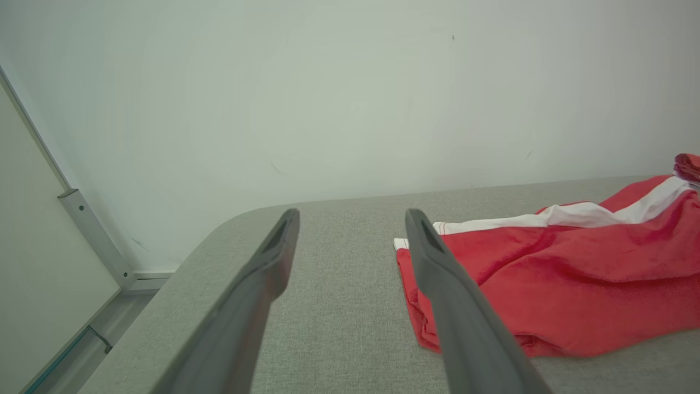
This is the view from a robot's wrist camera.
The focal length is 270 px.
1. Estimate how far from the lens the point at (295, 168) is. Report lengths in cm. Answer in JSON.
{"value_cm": 60.2}
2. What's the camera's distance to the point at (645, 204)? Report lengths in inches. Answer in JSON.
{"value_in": 9.5}
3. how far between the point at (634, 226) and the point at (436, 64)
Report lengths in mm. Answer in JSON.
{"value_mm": 392}
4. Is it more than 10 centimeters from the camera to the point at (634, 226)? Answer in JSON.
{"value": true}
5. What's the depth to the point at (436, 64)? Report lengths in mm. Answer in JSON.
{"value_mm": 498}
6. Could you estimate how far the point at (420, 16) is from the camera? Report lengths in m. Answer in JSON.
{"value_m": 0.464}
